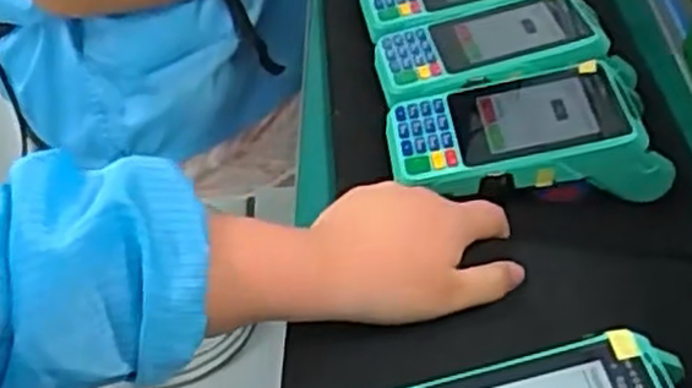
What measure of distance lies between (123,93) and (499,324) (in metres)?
0.47

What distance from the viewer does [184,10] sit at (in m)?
0.78

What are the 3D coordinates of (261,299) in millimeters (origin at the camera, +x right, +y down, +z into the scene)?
(-41, 51, 415)

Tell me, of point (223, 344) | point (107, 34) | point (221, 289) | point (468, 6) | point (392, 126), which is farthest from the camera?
point (223, 344)

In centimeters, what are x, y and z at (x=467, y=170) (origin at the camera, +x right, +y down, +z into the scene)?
(7.3, -1.4, 51.5)

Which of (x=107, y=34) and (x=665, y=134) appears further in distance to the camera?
(x=107, y=34)

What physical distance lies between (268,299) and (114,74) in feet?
1.46

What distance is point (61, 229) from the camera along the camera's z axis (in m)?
0.35

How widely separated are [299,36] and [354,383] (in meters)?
0.47

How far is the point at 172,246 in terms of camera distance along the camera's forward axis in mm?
374

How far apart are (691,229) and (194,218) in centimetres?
32.8

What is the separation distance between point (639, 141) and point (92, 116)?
1.687ft

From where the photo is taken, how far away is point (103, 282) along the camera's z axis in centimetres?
36.5

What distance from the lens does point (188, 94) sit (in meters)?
0.81

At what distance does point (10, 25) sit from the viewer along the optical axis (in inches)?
31.07

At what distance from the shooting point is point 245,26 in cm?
82.0

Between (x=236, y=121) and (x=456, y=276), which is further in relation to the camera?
(x=236, y=121)

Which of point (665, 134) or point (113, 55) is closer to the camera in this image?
point (665, 134)

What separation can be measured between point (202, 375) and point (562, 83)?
3.100 ft

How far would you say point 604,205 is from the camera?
1.776ft

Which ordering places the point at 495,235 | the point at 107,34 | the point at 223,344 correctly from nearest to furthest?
the point at 495,235
the point at 107,34
the point at 223,344

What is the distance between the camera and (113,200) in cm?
36.2

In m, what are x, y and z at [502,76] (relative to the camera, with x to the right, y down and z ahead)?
(0.103, -0.078, 0.564)
